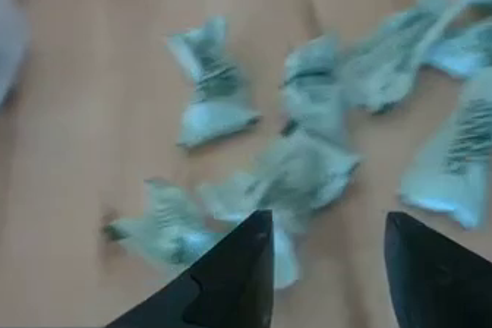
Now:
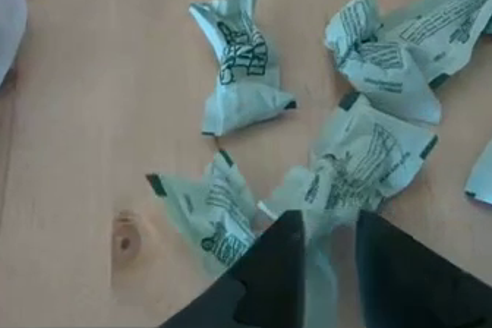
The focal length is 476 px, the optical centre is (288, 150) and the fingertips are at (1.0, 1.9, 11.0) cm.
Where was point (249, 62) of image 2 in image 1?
[220, 83]
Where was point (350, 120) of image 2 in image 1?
[288, 146]
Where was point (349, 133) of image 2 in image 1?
[287, 156]
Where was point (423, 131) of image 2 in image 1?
[350, 154]
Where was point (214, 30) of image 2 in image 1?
[190, 56]
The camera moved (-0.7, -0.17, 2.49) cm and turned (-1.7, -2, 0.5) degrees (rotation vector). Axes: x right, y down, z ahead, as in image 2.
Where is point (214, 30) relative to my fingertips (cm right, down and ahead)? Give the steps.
Match in image 1: (190, 56)
Lens distortion: small
Without the rotation = (190, 56) rotated by (1.7, 2, -0.5) degrees = (206, 43)
Parallax in y = 43 - 30 = 13 px
Pixels from centre = 43 - 150 = -107 px
Depth = (focal length * move down - pixels from centre * move ahead) / parallax = (476 * (-0.17) - (-107) * 2.49) / 13 = (-80.92 - (-266.43)) / 13 = 185.51 / 13 = 14.3 cm
Right of the camera = (x - centre x) * depth / focal length = (214 - 288) * 14.3 / 476 = -2.2 cm
Down from the camera = (y - centre y) * depth / focal length = (30 - 150) * 14.3 / 476 = -3.6 cm
Offset = (right, down, depth) - fingertips = (-2.2, -3.6, 14.3) - (1.0, 1.9, 11.0) = (-3.2, -5.5, 3.3) cm
Would the fingertips close on that exact spot? no
